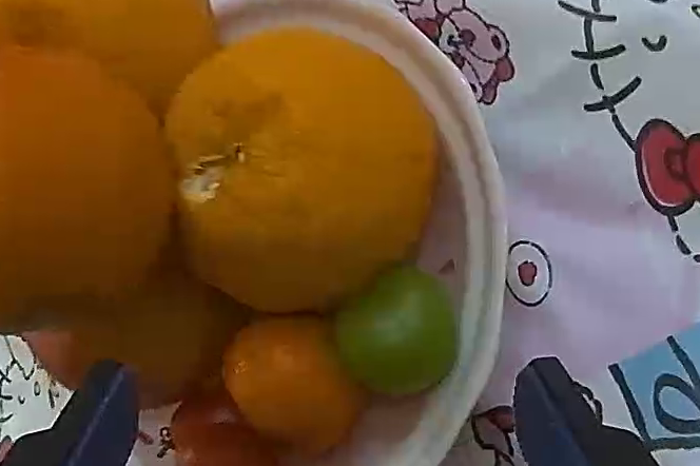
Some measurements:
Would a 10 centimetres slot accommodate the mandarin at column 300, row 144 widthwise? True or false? true
